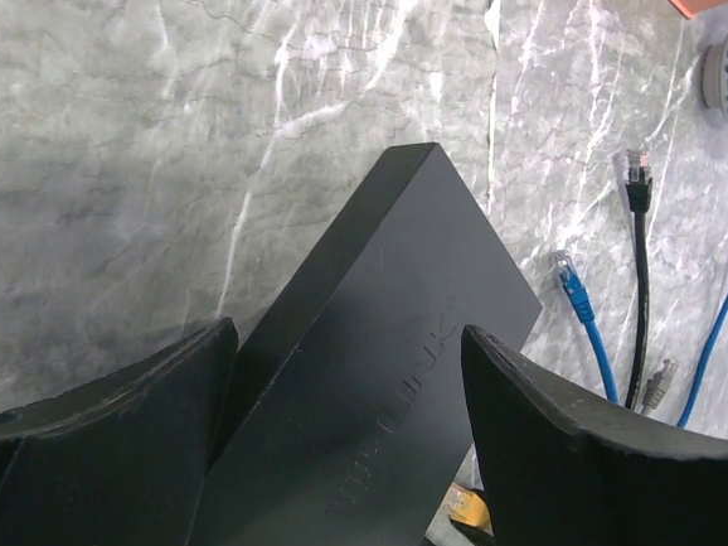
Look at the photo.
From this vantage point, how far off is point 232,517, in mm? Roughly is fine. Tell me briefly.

Around 132mm.

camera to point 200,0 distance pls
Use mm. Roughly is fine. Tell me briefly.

The depth is 137mm.

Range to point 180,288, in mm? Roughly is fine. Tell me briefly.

That's 143mm.

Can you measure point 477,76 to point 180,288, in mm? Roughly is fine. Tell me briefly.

They're about 154mm apart.

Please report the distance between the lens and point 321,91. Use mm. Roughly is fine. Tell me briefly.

165mm, roughly.

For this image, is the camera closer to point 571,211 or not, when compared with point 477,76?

no

